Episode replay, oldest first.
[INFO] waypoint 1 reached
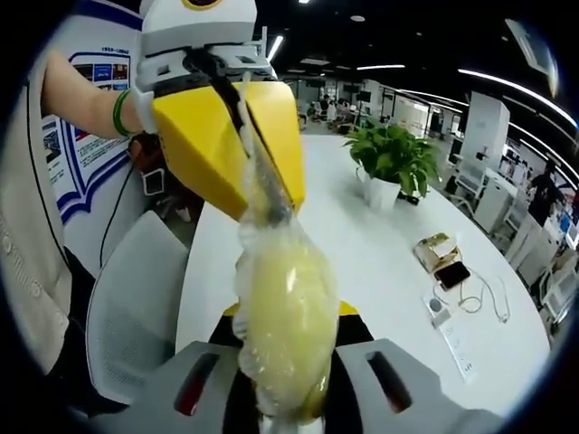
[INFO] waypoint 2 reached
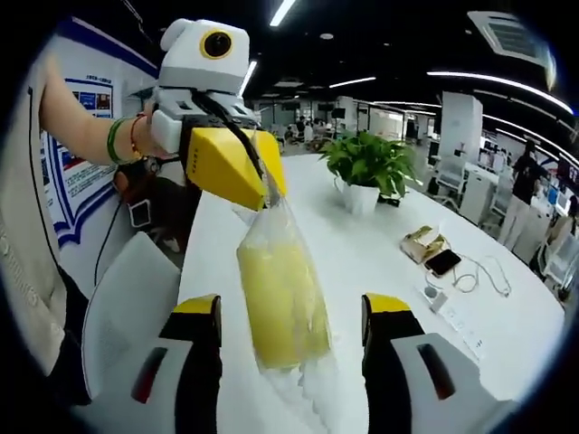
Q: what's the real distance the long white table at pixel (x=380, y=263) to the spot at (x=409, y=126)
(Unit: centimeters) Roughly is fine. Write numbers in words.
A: Five hundred ninety-one centimetres.
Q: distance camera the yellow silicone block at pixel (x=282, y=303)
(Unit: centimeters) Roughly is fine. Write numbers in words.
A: Eight centimetres.
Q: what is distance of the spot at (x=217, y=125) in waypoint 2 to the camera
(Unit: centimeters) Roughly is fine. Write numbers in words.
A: Nine centimetres.
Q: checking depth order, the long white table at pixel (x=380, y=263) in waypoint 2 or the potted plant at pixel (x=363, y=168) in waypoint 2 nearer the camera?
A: The long white table.
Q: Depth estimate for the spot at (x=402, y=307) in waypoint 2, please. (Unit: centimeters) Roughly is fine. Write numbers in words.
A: Eight centimetres.
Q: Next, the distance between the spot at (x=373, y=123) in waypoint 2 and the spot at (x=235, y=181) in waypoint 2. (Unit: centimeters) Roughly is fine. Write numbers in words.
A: Six hundred thirty-six centimetres.
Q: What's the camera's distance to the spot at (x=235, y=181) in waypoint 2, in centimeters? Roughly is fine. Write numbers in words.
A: Eight centimetres.
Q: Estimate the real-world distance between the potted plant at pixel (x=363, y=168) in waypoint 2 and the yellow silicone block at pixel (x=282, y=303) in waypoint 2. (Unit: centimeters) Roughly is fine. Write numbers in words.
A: Fifty-nine centimetres.
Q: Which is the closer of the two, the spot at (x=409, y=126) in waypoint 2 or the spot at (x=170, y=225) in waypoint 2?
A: The spot at (x=170, y=225) in waypoint 2.
